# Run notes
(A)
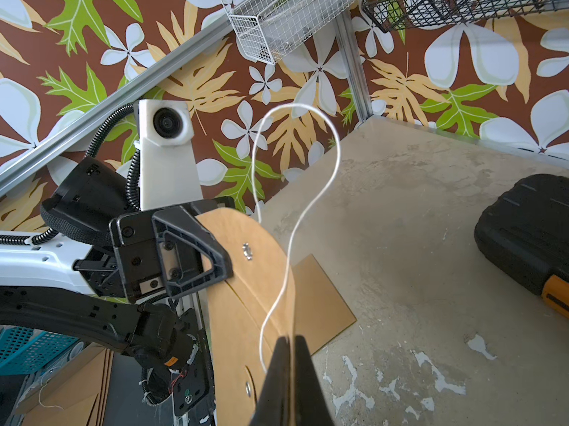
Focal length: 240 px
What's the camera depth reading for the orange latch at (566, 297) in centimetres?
28.0
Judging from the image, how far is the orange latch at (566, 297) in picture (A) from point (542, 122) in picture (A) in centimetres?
32.9
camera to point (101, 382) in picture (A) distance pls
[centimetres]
58.8
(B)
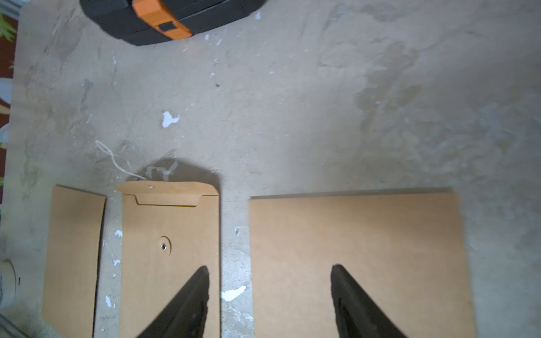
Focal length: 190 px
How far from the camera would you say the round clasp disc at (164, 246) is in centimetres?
25.1
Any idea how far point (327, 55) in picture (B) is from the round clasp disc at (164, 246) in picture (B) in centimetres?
28.7
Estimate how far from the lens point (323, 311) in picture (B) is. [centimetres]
16.8
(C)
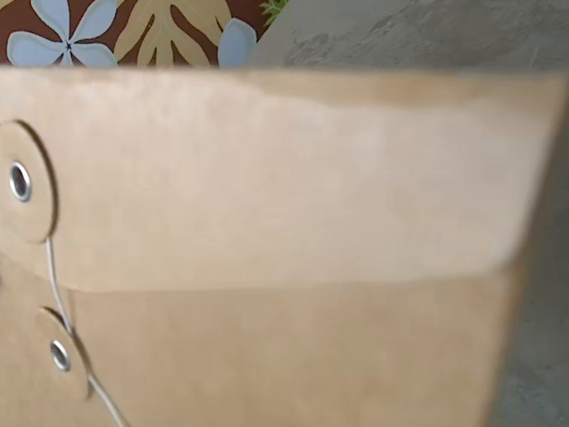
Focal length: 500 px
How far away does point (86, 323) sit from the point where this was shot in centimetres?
9.9
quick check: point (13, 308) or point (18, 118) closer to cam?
point (18, 118)
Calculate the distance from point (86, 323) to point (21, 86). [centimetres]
4.6
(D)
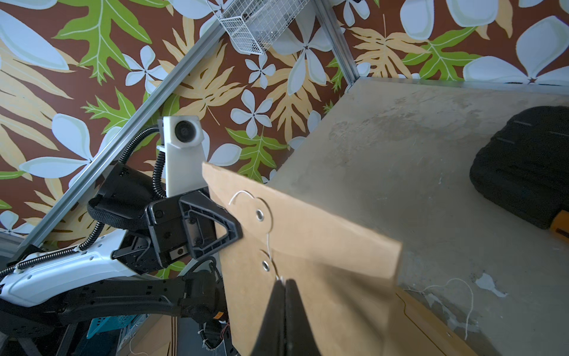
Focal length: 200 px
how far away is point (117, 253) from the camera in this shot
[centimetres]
27.8
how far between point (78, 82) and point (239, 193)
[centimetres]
57.7
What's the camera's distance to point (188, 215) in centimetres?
20.0
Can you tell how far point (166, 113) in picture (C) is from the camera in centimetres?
6.5
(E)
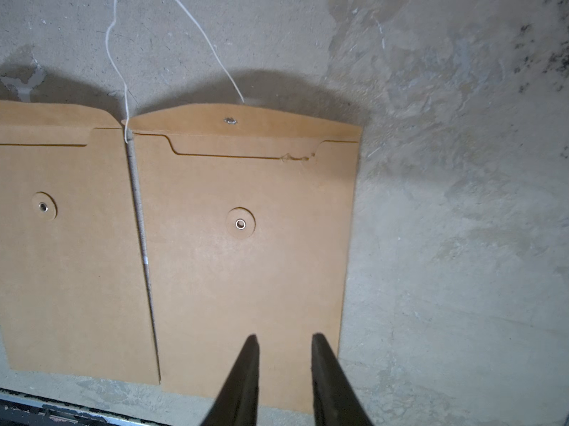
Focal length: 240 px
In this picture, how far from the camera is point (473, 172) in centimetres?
16.7
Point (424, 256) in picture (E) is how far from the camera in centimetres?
18.5
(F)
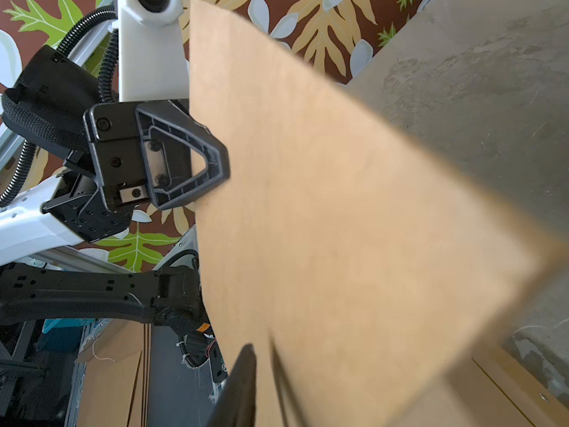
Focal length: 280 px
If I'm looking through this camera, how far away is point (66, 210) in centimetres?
25.8
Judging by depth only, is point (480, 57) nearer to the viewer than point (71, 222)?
No.
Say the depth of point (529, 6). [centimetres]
44.5
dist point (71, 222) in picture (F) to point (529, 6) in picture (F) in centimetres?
70.5
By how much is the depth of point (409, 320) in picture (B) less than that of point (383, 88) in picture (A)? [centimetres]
57.7
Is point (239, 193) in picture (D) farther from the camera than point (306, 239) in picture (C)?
Yes.
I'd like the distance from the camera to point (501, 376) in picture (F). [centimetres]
28.5
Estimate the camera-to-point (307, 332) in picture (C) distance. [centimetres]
6.5
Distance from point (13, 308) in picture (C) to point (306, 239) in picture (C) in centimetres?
9.8
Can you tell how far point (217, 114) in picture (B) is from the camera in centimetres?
23.0
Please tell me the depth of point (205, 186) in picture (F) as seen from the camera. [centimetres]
15.5
